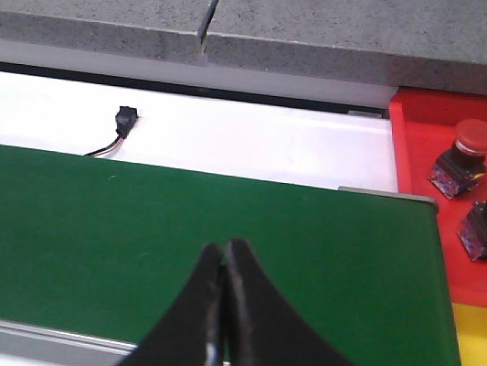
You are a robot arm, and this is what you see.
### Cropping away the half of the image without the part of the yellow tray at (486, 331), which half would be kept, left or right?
Right

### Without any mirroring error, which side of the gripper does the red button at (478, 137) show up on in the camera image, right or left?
Right

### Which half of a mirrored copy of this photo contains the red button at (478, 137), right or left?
Left

